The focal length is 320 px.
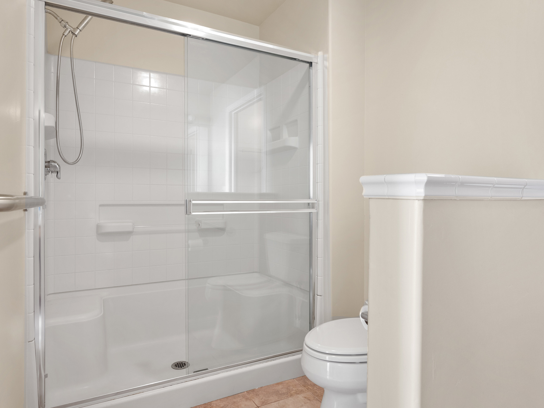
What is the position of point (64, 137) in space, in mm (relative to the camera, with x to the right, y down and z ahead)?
(-1419, -455, 2165)

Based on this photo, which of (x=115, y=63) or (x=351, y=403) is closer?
(x=351, y=403)

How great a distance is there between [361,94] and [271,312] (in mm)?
1506

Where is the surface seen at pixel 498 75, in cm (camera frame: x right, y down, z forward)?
(100, -57, 145)

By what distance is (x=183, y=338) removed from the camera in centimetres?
230

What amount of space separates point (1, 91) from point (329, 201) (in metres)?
1.64

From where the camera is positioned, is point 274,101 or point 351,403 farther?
point 274,101

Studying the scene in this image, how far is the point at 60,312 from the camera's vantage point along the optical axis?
1.88 meters

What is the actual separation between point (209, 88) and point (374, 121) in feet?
3.50

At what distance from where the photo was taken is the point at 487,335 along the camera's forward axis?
918 mm

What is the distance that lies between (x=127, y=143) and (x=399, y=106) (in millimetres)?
1891

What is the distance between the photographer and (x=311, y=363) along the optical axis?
1411 millimetres

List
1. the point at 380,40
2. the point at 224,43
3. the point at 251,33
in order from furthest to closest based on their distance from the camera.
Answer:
the point at 251,33 → the point at 380,40 → the point at 224,43

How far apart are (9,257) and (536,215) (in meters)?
1.61

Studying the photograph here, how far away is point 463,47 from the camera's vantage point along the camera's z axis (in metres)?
1.59

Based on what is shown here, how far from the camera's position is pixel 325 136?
6.70 ft

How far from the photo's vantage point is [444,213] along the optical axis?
0.82m

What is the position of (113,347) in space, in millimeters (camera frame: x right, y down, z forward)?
(-1062, 957, 2124)

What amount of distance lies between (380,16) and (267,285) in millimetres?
1813

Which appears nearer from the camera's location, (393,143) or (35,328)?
(35,328)

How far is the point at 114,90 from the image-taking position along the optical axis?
233 cm

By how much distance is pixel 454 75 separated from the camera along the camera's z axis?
5.35ft

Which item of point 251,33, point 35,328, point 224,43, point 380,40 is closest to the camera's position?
point 35,328
